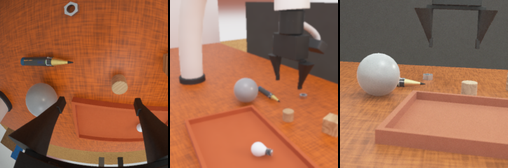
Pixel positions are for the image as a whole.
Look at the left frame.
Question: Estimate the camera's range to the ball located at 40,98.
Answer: About 6.0 inches.

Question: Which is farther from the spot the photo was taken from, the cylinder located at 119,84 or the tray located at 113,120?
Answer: That would be the tray.

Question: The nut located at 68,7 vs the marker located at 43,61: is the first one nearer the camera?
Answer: yes

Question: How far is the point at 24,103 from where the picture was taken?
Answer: It's 10.7 inches away.

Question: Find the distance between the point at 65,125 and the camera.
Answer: I'd estimate 11.1 inches.

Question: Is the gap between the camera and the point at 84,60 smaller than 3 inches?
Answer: no

